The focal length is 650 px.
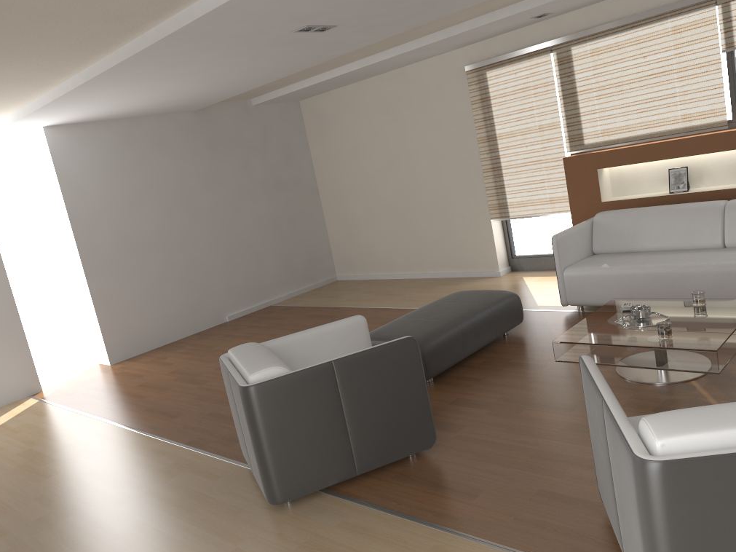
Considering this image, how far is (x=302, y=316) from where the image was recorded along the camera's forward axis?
7.29 m

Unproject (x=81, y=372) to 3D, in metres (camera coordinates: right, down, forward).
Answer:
(-3.00, 1.01, 6.78)

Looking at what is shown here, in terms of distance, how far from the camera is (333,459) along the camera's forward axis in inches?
124

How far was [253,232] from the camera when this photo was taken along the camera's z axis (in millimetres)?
8160

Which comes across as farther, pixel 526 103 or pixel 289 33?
pixel 526 103

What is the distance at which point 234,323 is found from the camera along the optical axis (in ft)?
25.1

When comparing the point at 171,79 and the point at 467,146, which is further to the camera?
the point at 467,146

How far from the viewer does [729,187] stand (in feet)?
17.9

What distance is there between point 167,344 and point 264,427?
4.59m

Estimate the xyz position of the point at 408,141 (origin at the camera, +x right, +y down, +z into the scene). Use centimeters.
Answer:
(48, -159, 767)

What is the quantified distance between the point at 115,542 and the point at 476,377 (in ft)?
7.80

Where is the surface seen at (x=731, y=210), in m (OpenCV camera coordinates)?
(2.76, -0.50, 4.91)

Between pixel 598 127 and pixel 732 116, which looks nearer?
pixel 732 116

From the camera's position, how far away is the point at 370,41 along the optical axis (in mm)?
5389

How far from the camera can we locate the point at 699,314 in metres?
3.78

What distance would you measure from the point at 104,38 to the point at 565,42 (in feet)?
13.5

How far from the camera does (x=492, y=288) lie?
6792 mm

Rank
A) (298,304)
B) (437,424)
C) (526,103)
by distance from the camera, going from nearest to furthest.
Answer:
(437,424), (526,103), (298,304)

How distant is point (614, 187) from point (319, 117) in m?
3.99

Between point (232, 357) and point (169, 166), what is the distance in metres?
4.52

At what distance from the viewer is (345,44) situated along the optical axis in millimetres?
5295

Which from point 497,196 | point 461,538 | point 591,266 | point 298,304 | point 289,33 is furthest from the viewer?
point 298,304

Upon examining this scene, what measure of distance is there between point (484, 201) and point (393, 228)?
1.43 m
